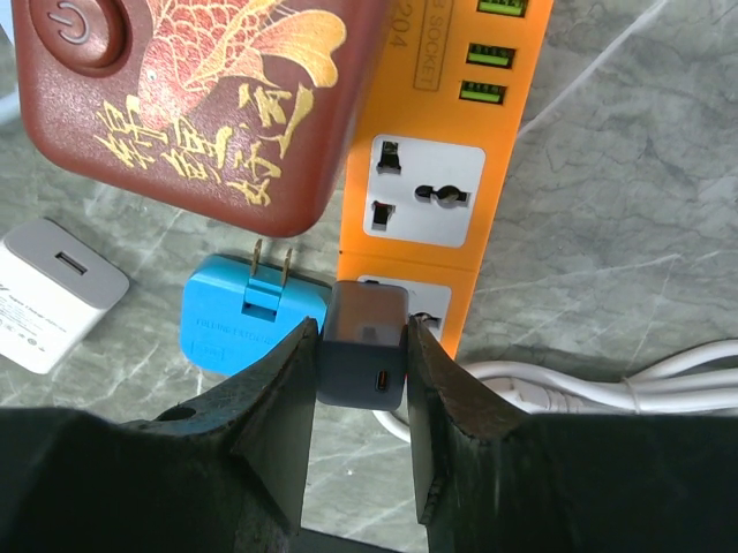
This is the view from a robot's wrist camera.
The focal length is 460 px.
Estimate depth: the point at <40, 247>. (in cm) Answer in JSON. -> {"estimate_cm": 18.0}
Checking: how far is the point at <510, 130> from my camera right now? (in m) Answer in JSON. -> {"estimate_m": 0.129}
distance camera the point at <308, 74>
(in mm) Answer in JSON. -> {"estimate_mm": 71}
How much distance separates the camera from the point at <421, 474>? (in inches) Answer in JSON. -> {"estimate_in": 4.3}
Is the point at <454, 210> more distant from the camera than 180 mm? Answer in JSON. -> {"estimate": false}
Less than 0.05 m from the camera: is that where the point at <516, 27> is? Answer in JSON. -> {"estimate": false}
